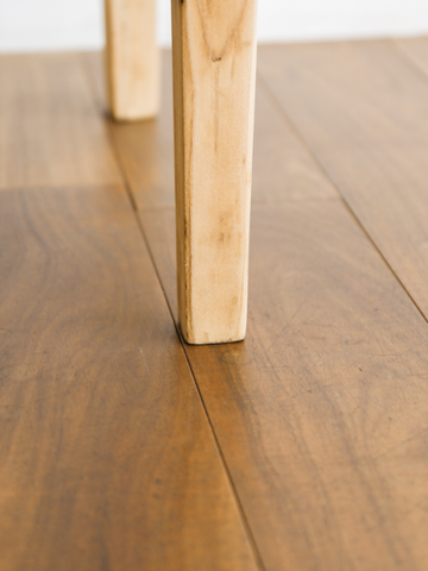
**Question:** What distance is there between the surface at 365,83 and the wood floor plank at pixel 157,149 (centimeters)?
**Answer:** Approx. 22.0 cm

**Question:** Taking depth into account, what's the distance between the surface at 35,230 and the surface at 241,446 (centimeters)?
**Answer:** Approx. 24.0 cm

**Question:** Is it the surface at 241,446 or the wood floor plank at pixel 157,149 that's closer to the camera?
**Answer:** The surface at 241,446

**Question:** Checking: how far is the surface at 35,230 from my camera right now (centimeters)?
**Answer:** Approx. 76.5 cm

